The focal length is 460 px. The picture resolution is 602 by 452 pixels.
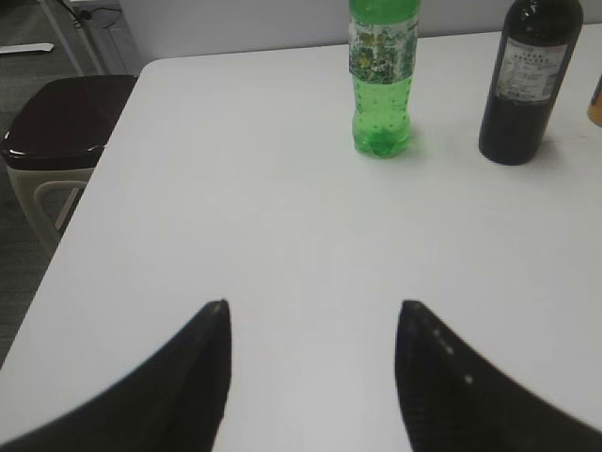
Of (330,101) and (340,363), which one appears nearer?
(340,363)

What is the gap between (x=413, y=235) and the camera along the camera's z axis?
1.263 feet

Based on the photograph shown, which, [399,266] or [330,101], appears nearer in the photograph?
[399,266]

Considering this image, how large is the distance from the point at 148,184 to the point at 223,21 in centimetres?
24.7

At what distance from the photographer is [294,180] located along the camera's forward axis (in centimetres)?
44.1

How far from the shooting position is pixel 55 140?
733 millimetres

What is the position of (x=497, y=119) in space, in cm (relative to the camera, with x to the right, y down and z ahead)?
(16.9, -8.1, 40.5)

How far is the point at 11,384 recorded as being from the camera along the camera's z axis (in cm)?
32.7

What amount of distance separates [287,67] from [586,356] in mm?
434

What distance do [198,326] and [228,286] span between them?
0.889ft

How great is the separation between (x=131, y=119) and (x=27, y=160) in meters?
0.295

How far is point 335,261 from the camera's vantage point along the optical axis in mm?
374

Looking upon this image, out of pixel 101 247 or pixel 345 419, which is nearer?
pixel 345 419

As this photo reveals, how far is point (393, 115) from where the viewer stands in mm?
420

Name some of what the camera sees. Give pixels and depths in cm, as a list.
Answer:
- dark bin [61, 123]: 76.3 cm

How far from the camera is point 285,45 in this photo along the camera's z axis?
0.601 m

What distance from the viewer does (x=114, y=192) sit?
17.70 inches

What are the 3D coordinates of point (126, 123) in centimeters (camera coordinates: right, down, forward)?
(-20.0, -10.0, 52.3)
